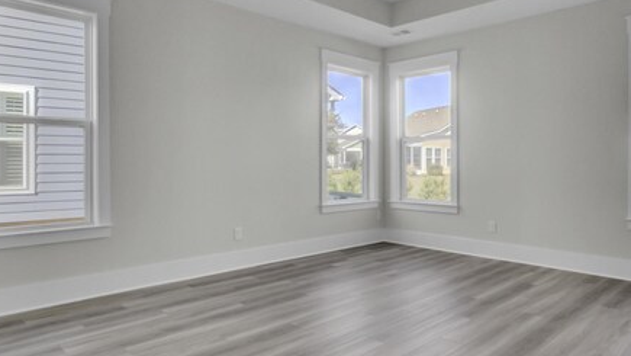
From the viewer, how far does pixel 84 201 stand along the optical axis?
3.84 metres

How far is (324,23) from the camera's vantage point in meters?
5.18

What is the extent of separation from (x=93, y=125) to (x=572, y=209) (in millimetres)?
4330

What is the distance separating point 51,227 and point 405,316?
8.71ft

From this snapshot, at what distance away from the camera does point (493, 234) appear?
5060mm

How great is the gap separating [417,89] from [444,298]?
3.12 meters

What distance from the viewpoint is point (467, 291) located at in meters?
3.76

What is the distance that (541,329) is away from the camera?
2.88 metres

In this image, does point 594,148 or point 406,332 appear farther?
point 594,148

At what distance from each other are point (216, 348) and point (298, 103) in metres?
3.10

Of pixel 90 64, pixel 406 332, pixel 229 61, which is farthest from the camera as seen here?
pixel 229 61

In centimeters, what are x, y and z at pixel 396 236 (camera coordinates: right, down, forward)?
(107, 76, 609)

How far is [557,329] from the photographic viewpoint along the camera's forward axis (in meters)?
2.88

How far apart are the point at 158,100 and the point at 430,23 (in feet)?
9.61

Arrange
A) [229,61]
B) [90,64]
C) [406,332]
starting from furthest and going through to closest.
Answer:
[229,61], [90,64], [406,332]

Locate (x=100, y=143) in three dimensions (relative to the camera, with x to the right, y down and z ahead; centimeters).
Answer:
(-167, -27, 384)

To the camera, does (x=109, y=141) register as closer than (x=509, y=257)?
Yes

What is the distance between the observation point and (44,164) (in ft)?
12.0

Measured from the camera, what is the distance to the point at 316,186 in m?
5.46

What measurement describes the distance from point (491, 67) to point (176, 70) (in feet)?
10.7

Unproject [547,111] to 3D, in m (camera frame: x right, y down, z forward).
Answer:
(2.35, -0.68, 4.60)

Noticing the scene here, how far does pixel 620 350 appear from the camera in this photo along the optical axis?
8.26ft
